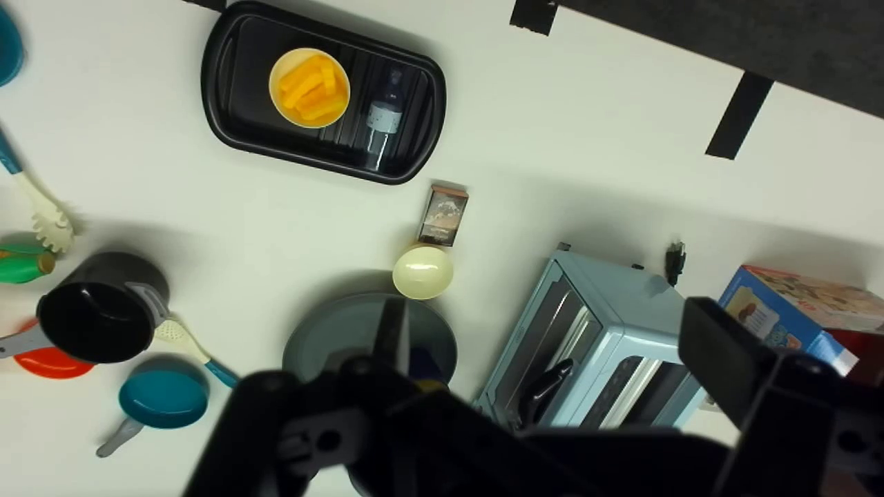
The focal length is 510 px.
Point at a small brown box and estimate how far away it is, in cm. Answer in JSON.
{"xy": [446, 206], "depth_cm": 65.1}
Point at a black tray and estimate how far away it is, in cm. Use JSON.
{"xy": [259, 32], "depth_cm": 52.5}
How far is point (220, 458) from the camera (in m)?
0.087
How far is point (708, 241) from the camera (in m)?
0.772
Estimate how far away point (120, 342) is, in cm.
62.1
